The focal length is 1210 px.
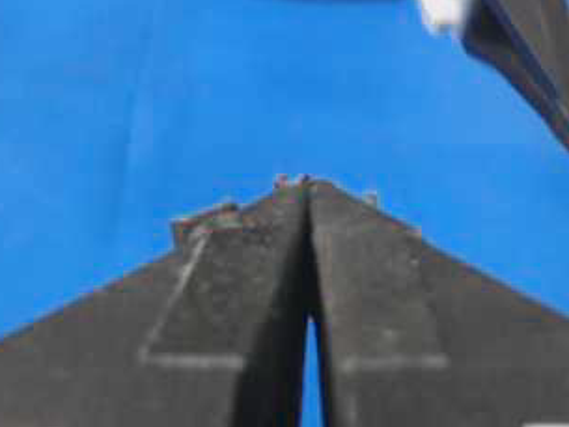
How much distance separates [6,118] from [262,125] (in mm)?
132

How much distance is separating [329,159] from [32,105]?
16.1cm

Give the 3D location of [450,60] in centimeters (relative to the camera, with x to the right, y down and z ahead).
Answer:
(9.4, -8.7, 68.4)

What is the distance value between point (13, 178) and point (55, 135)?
0.038 m

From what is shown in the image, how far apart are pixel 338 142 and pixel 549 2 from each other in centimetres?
28.2

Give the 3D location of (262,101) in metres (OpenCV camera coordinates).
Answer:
(-0.012, -0.060, 0.649)

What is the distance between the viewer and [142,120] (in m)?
0.633

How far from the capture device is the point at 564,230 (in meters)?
0.574

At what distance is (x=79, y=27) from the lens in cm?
70.2

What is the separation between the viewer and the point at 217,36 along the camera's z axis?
0.697 m

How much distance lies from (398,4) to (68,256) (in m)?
0.284

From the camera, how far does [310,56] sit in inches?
26.93

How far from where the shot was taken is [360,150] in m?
0.619

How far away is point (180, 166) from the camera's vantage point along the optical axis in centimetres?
60.5

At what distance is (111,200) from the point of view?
0.584 meters

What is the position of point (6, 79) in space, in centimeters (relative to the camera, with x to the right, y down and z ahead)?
(-15.0, -7.3, 65.9)

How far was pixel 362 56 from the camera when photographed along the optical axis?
2.249 feet
